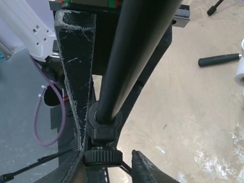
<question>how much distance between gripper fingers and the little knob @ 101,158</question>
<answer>0.7 inches</answer>
